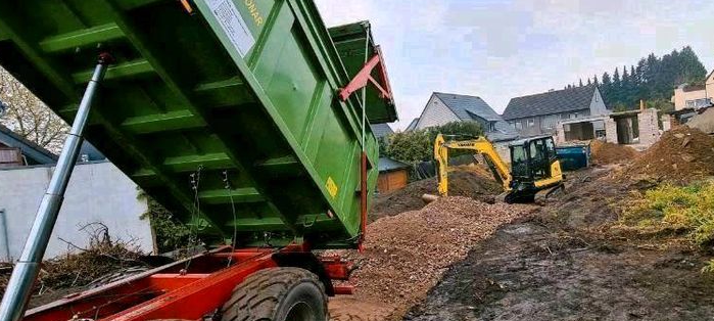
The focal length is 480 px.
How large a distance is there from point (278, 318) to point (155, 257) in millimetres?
1929

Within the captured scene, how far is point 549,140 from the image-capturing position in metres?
15.7

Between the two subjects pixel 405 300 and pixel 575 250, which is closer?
pixel 405 300

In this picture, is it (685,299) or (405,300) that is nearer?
(685,299)

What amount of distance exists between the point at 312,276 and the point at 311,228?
2.13 ft

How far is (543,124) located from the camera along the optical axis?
5693cm

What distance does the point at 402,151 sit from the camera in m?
29.4

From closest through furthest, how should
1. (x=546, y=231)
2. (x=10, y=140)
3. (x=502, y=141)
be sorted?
(x=546, y=231) → (x=10, y=140) → (x=502, y=141)

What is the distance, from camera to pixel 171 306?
3063mm

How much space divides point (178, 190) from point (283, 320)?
152 centimetres

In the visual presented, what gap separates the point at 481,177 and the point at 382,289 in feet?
54.6

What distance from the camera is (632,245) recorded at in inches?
270

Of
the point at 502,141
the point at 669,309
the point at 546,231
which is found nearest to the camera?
the point at 669,309

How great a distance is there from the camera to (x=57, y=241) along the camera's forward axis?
11.1 metres

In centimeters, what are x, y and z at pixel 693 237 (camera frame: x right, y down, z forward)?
(480, 111, 635)

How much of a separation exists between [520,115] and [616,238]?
5463 cm

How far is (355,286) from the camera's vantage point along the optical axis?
648 cm

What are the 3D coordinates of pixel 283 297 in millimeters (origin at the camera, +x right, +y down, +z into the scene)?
(-502, 963, 3446)

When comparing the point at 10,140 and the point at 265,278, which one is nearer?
the point at 265,278

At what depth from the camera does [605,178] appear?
15515 mm

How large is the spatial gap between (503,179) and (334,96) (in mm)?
12816

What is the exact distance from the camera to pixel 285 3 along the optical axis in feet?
11.4

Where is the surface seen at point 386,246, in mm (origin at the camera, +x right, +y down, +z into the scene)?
(529, 1480, 8213)
